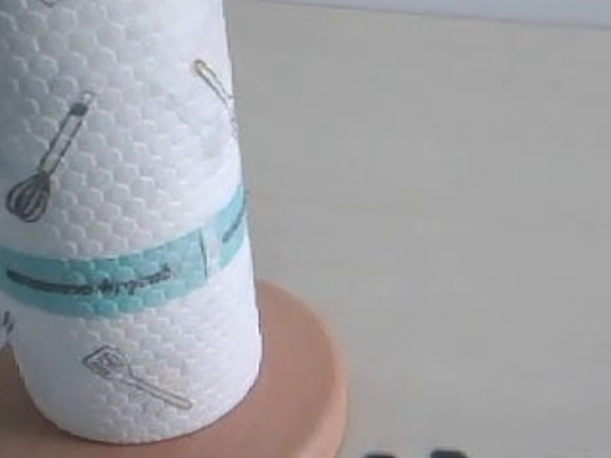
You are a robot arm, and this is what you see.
From the viewpoint of this photo, the spot at pixel x=83, y=108 is 0.230 m away.
The distance from the camera to the spot at pixel x=493, y=87 is 0.566 m.
In the comparison between the spot at pixel x=322, y=347 and the spot at pixel x=362, y=207, the closer to the camera is the spot at pixel x=322, y=347.
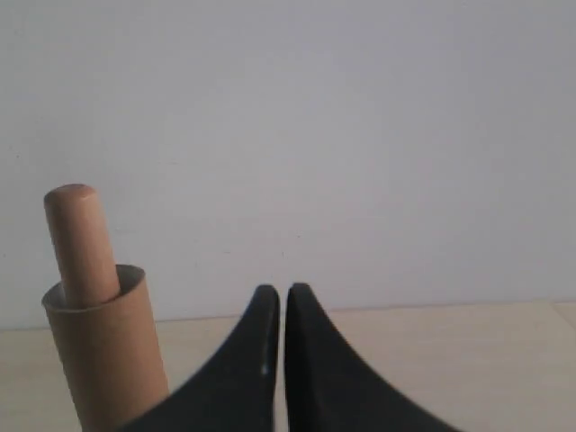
From the viewpoint of this photo, the spot at pixel x=115, y=362 is 0.224 m away.
The distance from the camera to the spot at pixel x=123, y=277 is 0.245 m.
